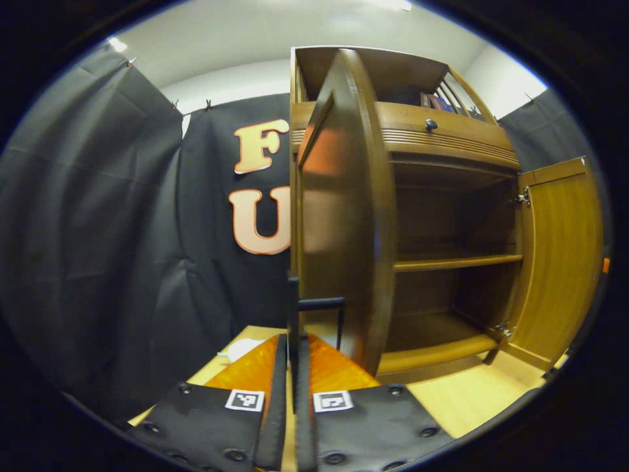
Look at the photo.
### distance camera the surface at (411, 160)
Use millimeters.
347

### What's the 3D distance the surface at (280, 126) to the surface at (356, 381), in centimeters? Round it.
104

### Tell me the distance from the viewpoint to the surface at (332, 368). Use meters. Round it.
0.08

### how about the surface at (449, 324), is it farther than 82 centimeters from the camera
nope

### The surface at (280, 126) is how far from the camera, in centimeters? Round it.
86

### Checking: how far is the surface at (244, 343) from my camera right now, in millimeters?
493

